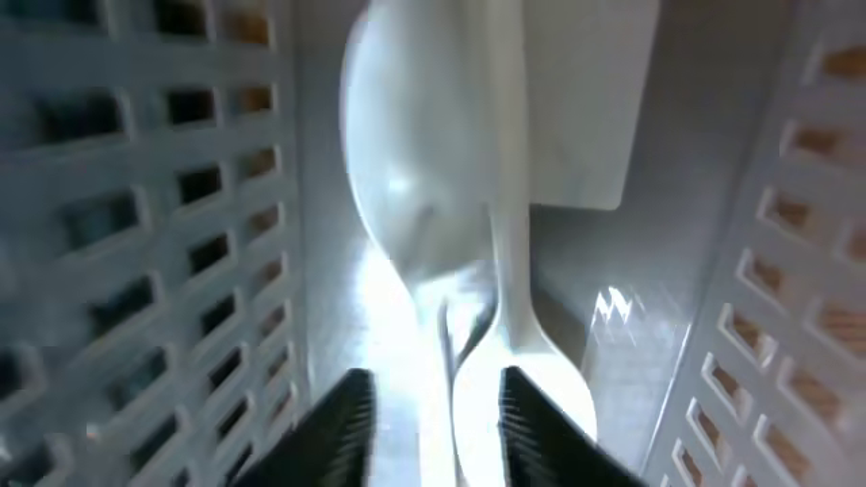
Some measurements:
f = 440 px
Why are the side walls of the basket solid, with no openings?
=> They aren't solid; the side walls have a grid of holes in them.
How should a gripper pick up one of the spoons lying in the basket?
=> Pinch it across its narrow handle and lift it straight up, clear of the basket walls.
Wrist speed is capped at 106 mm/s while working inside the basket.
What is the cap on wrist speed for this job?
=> 106 mm/s
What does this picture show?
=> A close view into a pale basket with lattice sides, holding white spoons, with dark gripper tips at the bottom edge.
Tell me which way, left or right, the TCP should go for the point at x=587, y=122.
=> right
